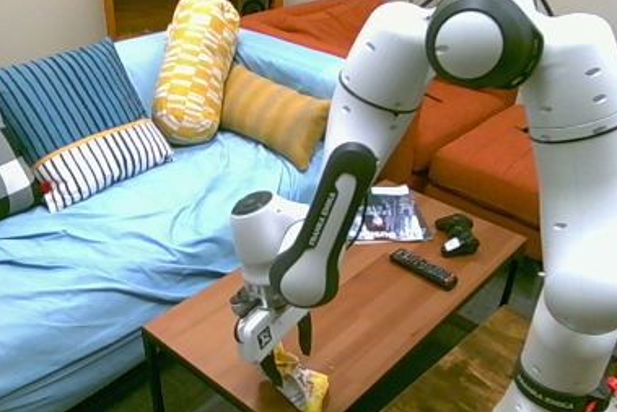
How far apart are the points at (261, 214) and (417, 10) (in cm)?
35.1
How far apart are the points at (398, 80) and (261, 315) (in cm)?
43.3
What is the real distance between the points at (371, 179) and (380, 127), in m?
0.066
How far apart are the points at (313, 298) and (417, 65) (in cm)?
33.4
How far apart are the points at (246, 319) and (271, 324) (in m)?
0.053
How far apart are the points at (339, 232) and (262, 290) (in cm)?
21.4
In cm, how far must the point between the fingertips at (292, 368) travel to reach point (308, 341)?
5.8
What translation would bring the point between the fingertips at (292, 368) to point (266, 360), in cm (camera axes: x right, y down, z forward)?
-4.6, -2.8, -7.7
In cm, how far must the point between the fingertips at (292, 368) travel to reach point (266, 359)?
9.9
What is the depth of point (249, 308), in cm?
102.6
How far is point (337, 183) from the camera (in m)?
0.826
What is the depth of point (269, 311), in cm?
104.4
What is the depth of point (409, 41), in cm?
75.5
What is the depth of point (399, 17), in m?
0.758
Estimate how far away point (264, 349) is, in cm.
105.3
